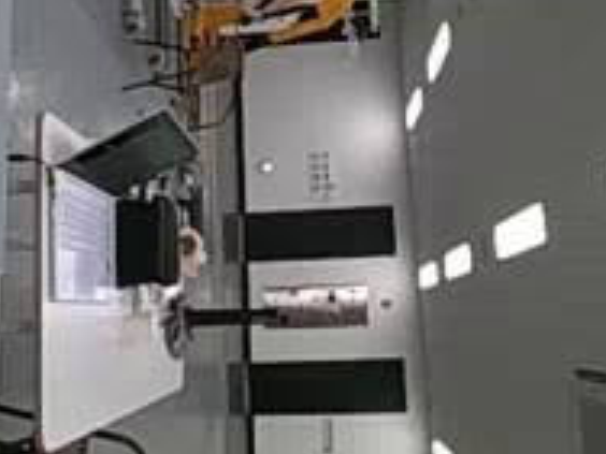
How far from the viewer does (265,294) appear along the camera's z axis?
25.235ft

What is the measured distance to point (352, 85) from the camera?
8.666m

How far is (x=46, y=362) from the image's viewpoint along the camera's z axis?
1.112 metres

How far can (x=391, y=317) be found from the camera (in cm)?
799.6

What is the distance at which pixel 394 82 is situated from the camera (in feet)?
28.698

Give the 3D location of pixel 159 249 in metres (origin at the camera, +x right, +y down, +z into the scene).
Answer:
(-0.320, 0.050, 1.533)

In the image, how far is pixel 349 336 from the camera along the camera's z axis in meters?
8.003

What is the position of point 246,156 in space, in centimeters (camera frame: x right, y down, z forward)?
(-67.2, -82.9, 810.7)

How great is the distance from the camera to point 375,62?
877.6cm

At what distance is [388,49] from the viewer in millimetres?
8776

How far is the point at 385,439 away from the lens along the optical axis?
775.3 centimetres
